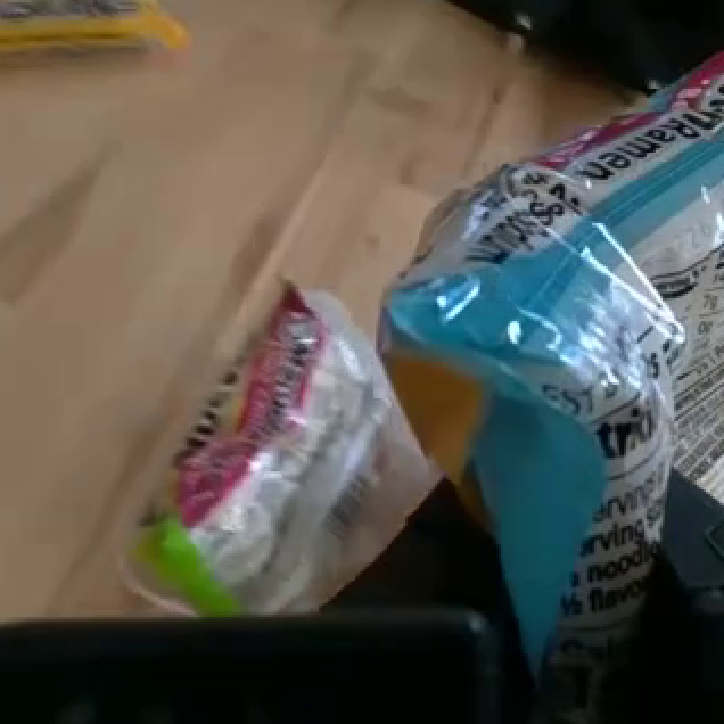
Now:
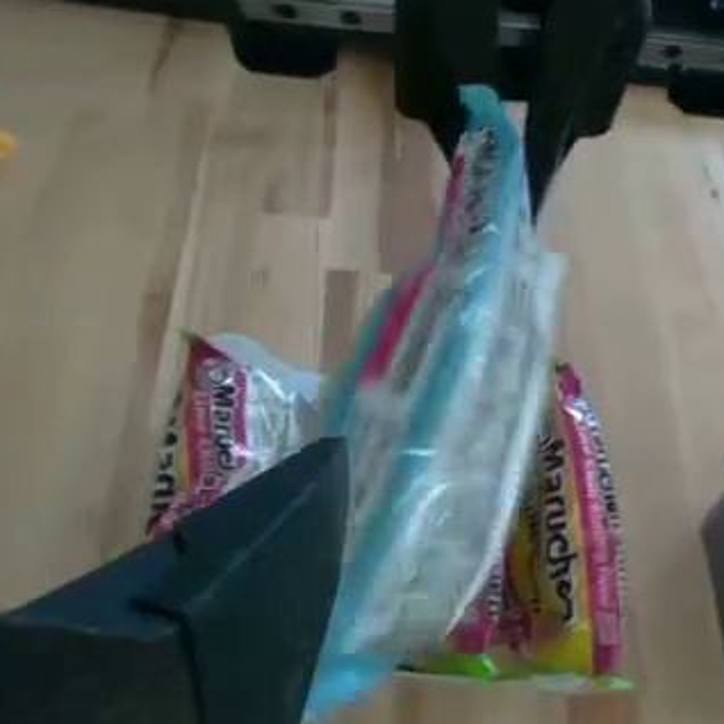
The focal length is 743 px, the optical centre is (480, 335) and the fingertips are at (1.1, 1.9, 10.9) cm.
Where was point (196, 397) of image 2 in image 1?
[271, 346]
